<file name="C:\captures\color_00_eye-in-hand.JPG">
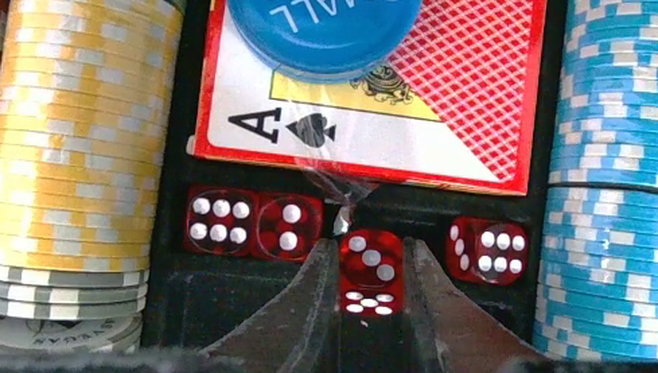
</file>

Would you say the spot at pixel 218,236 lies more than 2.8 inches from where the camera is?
yep
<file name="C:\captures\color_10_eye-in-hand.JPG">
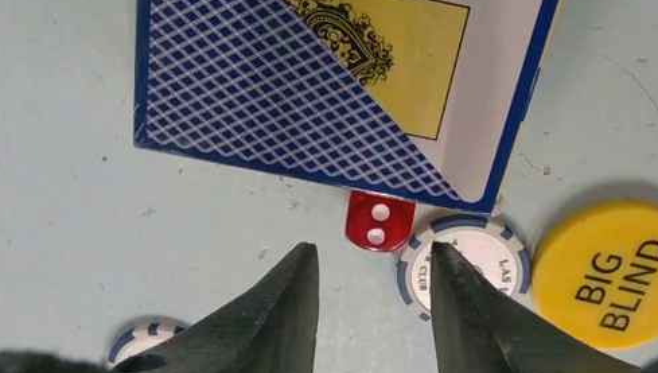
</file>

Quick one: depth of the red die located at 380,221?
Around 6.0 inches.
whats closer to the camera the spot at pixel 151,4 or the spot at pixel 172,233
the spot at pixel 151,4
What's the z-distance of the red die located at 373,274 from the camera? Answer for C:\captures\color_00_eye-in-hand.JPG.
It's about 5.8 inches away.
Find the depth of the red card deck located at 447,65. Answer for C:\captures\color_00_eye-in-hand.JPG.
6.2 inches.
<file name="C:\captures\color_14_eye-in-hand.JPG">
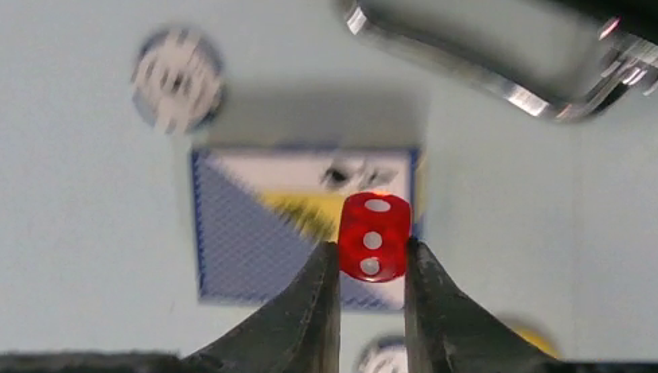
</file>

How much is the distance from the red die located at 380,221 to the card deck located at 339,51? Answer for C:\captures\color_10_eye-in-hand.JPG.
The distance is about 1.8 inches.
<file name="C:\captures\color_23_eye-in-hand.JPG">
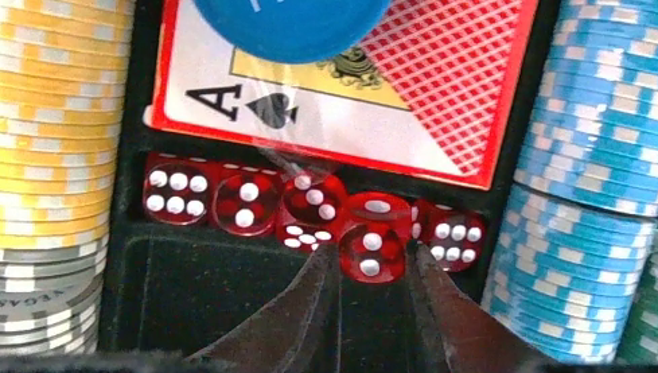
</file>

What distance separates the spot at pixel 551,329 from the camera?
Looks like 5.7 inches.
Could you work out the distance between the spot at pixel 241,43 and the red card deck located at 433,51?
About 1.9 inches apart.
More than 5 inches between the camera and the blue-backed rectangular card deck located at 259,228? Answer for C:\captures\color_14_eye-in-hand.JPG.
yep
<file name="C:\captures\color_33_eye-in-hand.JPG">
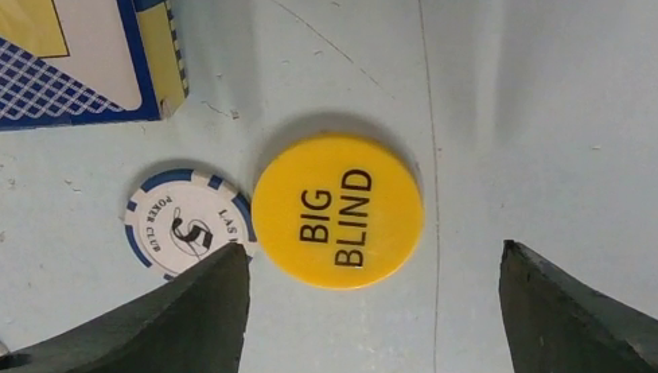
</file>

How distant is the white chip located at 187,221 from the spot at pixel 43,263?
Just about 2.0 inches.
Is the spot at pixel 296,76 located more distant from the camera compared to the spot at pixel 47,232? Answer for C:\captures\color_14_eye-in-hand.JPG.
nope
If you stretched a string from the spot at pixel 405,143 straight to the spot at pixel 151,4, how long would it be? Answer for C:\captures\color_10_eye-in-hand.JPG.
2.5 inches
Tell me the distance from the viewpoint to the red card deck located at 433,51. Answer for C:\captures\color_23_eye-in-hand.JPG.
The depth is 5.8 inches.
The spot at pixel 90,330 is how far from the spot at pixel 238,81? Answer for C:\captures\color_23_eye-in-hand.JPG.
It's about 3.1 inches.
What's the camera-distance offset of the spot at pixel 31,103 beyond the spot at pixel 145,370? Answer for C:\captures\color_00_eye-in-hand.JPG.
It's 3.9 inches farther away.
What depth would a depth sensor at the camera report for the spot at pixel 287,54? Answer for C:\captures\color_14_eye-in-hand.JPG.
Around 9.3 inches.
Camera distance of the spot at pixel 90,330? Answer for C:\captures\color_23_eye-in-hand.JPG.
6.3 inches or so.
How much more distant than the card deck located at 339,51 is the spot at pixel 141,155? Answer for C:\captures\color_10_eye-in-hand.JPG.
Just about 1.6 inches.
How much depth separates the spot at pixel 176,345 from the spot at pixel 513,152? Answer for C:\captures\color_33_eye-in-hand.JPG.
That's about 2.6 inches.
